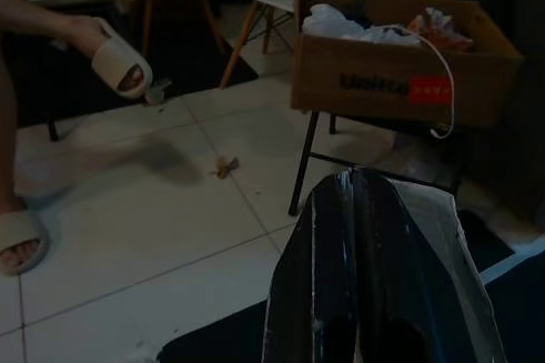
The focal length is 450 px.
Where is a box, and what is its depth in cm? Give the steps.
Location: (350, 78)
Endpoints: (295, 45), (518, 67)
Size in the image = √((518 - 295)² + (67 - 45)²) = 224 px
Physical size ≈ 43.2 cm
Depth = focal length · physical size / size in the image = 450 · 43.2 / 224 = 86.8 cm
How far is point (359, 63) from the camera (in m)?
0.874
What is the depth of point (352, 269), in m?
0.074
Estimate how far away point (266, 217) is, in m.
1.203
